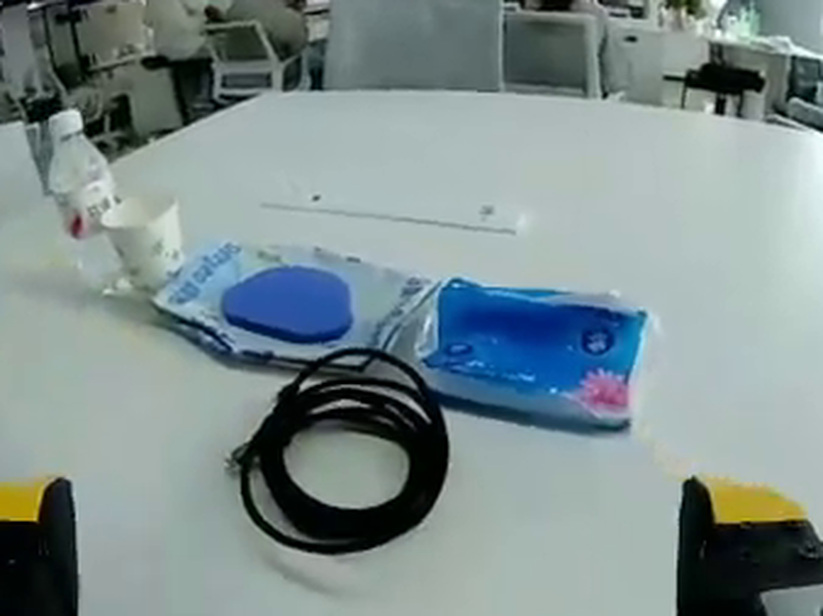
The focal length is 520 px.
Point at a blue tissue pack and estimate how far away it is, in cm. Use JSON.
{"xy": [546, 356], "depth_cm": 30.4}
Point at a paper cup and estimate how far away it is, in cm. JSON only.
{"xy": [144, 237], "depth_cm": 40.6}
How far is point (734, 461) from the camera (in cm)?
23.0
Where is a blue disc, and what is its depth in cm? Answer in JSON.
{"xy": [290, 303], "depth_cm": 39.9}
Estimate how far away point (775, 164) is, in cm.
60.2
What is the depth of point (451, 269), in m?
0.450
